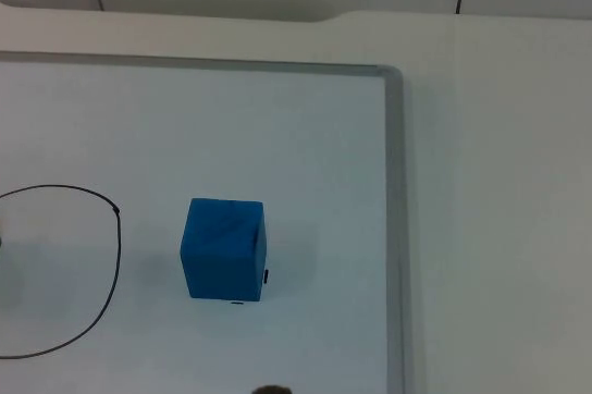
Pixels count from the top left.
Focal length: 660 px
Someone sees this photo directly on a screen. Which half, right or left, should they look at to find the part of the whiteboard at (155, 136)? Answer: Left.
Would the part of the whiteboard at (155, 136) survive a crop that discards the left half of the image? Answer: No.
